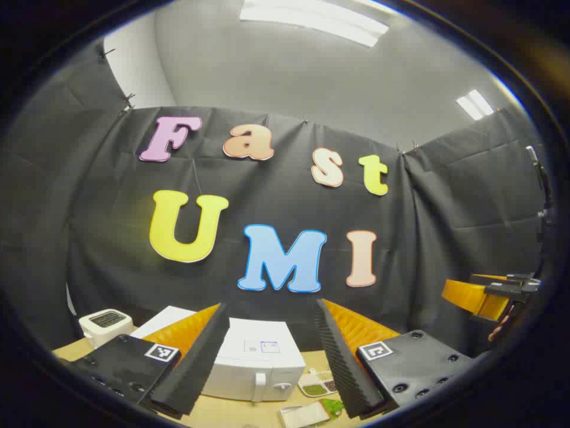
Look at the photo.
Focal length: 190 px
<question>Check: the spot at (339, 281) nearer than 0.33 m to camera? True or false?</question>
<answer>false</answer>
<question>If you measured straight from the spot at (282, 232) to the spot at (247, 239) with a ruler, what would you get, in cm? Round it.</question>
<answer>15 cm</answer>
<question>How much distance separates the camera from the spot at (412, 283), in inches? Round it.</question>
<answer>31 in</answer>
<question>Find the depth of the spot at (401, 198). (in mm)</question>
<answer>1002 mm</answer>
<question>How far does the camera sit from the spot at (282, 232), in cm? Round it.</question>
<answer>82 cm</answer>
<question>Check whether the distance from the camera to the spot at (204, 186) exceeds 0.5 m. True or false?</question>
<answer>true</answer>
